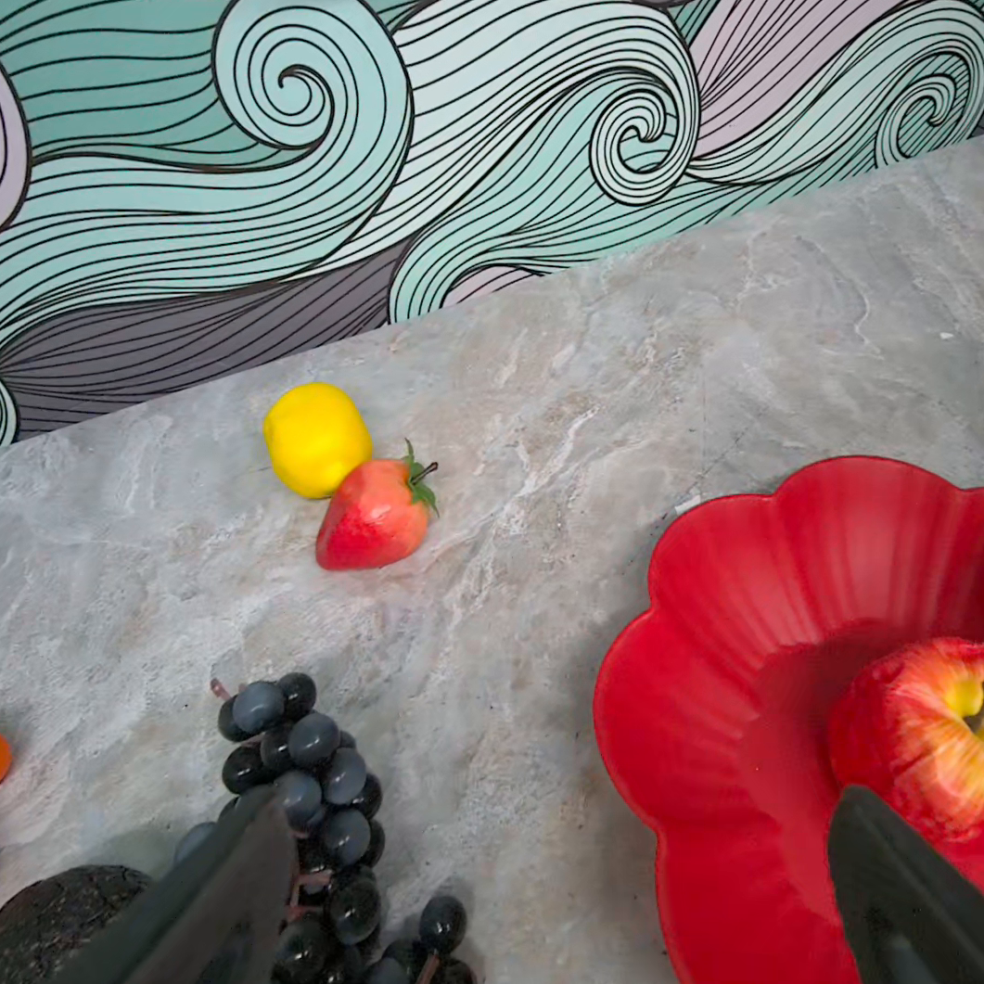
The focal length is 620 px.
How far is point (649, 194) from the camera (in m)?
0.614
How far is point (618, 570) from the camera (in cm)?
35.4
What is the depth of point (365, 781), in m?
0.252
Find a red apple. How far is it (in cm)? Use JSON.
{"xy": [938, 731], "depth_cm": 21.3}
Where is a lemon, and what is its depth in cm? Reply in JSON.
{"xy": [313, 426], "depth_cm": 39.5}
